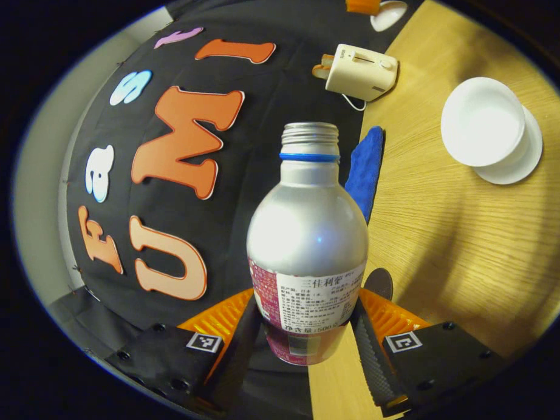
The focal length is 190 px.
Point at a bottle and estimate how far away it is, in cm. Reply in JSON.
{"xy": [308, 238], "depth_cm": 7.6}
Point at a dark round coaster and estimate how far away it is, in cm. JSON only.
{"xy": [378, 284], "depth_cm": 24.8}
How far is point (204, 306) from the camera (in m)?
0.506
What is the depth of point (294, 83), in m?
0.487
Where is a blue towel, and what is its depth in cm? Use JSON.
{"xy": [367, 153], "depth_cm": 41.0}
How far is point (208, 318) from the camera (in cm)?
8.7
